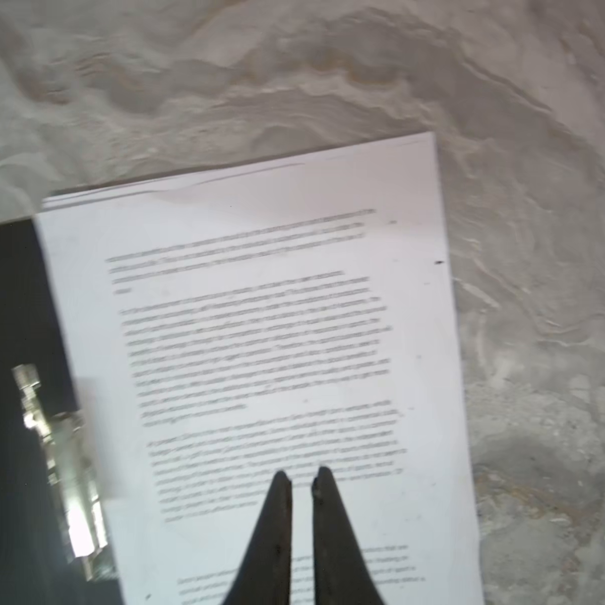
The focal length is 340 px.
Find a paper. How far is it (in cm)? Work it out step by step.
Position in the image: (252, 291)
Edge pixels: (88, 415), (459, 367)
Size in pixels = √((459 - 88)² + (415 - 367)²) = 374 px
Actual size ≈ 21.4 cm
Depth = focal length × actual size / size in pixels = 340 × 21.4 / 374 = 19.5 cm
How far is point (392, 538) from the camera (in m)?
0.201
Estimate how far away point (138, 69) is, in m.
0.179
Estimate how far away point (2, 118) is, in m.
0.182
